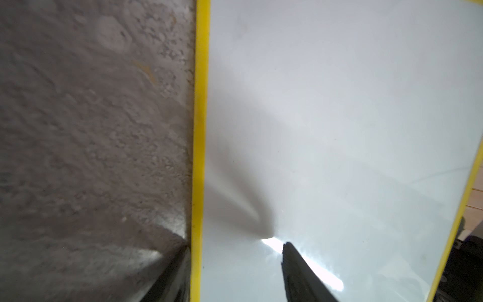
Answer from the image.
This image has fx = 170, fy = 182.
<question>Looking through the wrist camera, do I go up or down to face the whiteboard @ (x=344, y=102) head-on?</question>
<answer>Up</answer>
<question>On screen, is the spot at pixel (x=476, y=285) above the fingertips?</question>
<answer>No</answer>
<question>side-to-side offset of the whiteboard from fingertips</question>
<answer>Right: 63 millimeters</answer>
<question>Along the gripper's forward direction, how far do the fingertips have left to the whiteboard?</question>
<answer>39 millimeters</answer>
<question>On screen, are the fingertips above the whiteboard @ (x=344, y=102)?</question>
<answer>No</answer>
